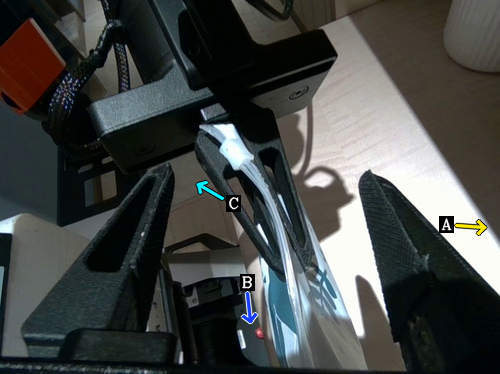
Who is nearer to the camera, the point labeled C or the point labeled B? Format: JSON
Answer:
{"answer": "point labeled B"}
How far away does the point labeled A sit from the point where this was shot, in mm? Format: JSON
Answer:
{"answer_mm": 278}
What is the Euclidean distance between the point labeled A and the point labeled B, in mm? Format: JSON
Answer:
{"answer_mm": 646}
